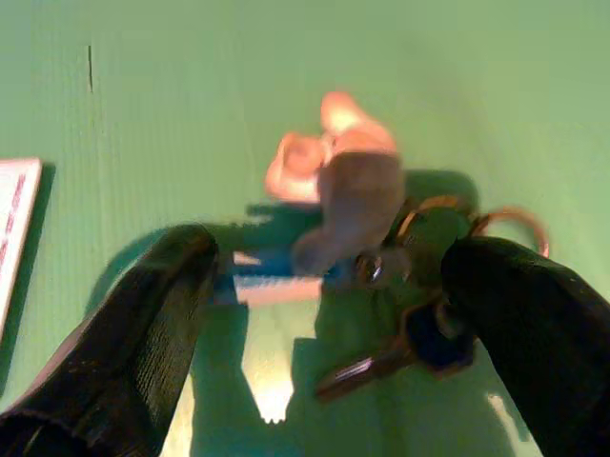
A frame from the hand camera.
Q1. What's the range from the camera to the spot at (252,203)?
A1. 0.118 m

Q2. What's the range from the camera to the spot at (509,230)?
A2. 0.118 m

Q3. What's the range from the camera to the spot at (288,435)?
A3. 0.099 m

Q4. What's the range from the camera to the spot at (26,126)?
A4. 0.137 m

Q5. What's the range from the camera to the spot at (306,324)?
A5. 0.108 m

